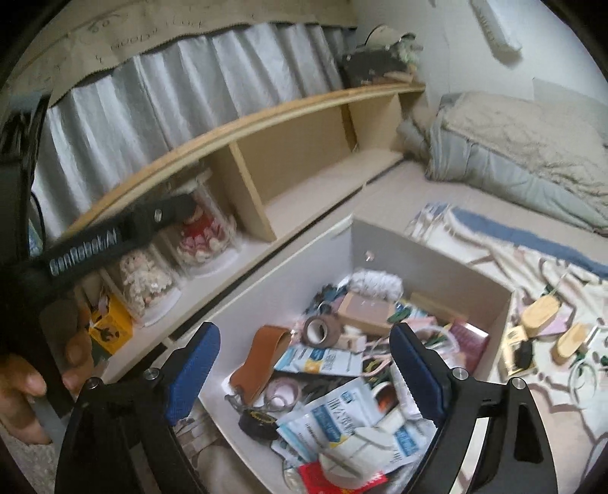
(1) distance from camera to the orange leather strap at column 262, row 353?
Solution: The orange leather strap at column 262, row 353 has a depth from the camera of 27.0 centimetres.
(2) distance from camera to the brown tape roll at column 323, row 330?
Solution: The brown tape roll at column 323, row 330 has a depth from the camera of 29.2 centimetres.
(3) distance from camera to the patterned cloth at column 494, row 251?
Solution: The patterned cloth at column 494, row 251 has a depth from the camera of 34.2 centimetres.
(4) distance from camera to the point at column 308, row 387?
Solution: The point at column 308, row 387 has a depth from the camera of 24.1 centimetres.
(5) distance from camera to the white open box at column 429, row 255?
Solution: The white open box at column 429, row 255 has a depth from the camera of 27.3 centimetres.
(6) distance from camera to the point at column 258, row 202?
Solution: The point at column 258, row 202 has a depth from the camera of 47.4 centimetres.
